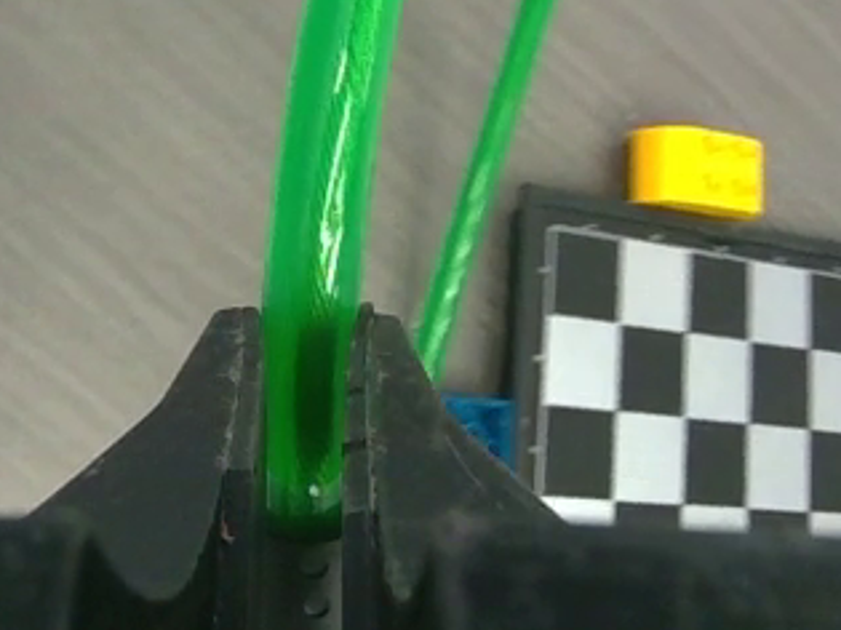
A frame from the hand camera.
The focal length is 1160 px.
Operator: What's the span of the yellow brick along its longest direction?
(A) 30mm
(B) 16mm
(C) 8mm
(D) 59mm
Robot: (D)
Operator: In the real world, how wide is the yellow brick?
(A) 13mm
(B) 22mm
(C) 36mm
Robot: (C)
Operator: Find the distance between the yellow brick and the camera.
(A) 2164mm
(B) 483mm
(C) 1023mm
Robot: (B)
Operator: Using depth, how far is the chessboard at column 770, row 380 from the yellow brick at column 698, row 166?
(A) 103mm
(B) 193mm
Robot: (A)
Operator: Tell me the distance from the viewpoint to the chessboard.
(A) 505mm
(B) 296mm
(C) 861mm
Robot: (A)
